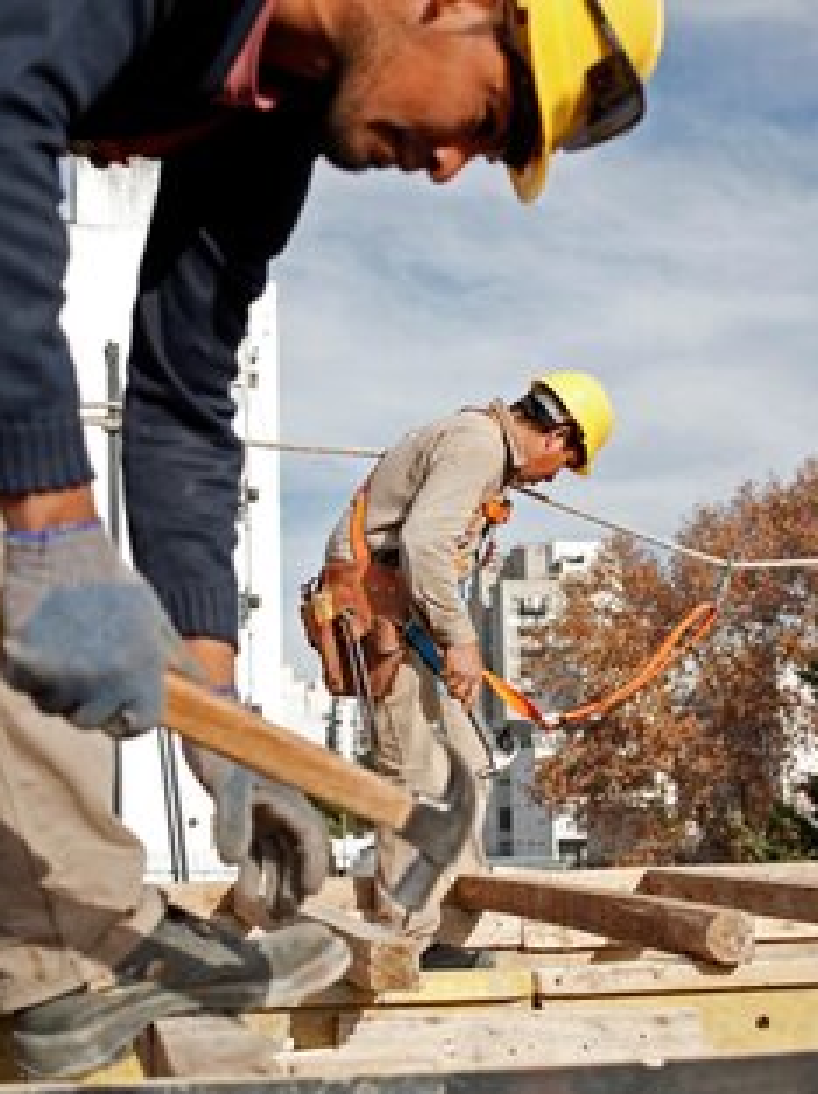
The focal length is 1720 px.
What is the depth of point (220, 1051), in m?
2.139
